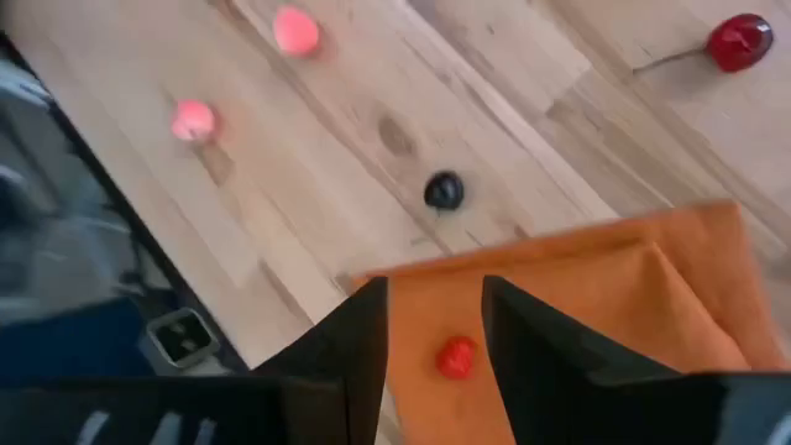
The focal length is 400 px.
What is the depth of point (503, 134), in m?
0.237
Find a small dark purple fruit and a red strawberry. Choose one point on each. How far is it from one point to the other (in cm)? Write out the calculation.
Small dark purple fruit: pixel (444, 192), depth ≈ 23.9 cm
Red strawberry: pixel (456, 359), depth ≈ 25.6 cm
Offset in the image plane ≈ 10.5 cm
Depth offset = 25.6 − 23.9 = 1.7 cm
Distance = √(offset in the image plane² + depth offset²) = √(10.5² + 1.7²) = 10.6 cm
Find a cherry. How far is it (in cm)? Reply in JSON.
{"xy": [739, 42], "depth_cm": 17.3}
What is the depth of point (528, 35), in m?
0.222
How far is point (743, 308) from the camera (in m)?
0.196
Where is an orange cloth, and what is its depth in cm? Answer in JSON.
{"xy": [593, 297], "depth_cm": 22.3}
